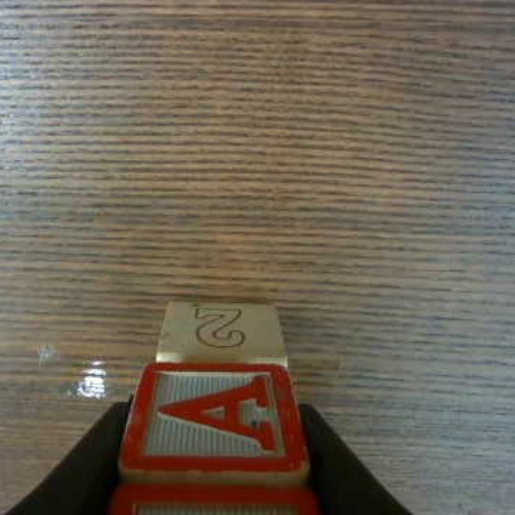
Along the direction of approach, how far does the block at (215, 331) lie ahead of the tips? Answer: Approx. 2.3 cm.
